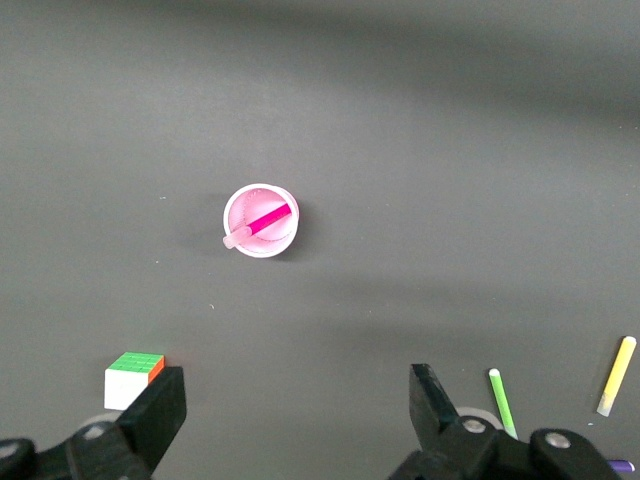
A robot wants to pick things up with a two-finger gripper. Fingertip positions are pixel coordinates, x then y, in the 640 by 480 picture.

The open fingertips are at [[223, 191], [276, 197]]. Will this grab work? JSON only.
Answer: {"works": false, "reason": "finger_hits_object"}

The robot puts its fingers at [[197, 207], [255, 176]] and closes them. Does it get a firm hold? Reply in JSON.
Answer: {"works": false, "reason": "slips"}

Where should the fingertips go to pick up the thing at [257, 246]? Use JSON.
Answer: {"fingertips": [[229, 194], [298, 195]]}

